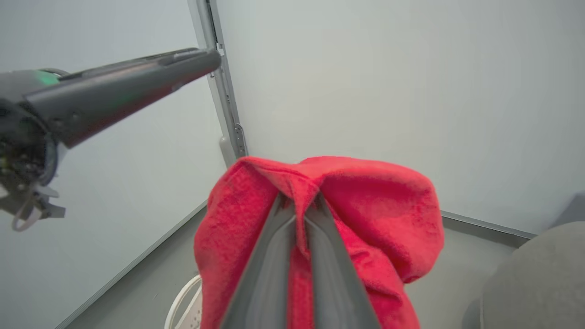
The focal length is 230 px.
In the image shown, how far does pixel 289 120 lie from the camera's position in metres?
0.715

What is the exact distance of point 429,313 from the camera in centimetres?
48.9

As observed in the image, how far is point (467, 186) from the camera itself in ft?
1.835

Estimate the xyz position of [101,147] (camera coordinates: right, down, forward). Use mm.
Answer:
(-394, -34, 450)

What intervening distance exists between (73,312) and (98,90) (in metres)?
0.662

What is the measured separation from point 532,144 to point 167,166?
856 millimetres

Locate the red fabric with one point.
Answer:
[366, 201]

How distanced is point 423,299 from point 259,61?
754 mm

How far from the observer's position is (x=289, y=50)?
23.47 inches

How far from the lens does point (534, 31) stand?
37.0 cm

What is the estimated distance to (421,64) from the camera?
47.9 centimetres

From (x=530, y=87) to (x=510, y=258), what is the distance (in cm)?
32.8

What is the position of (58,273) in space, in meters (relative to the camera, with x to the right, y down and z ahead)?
(-0.475, 0.223, 0.427)

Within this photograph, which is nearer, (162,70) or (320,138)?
(162,70)

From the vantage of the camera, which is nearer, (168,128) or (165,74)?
(165,74)

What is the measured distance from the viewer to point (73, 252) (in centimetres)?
44.3

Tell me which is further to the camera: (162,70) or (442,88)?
(442,88)

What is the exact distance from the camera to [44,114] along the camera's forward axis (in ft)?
0.283
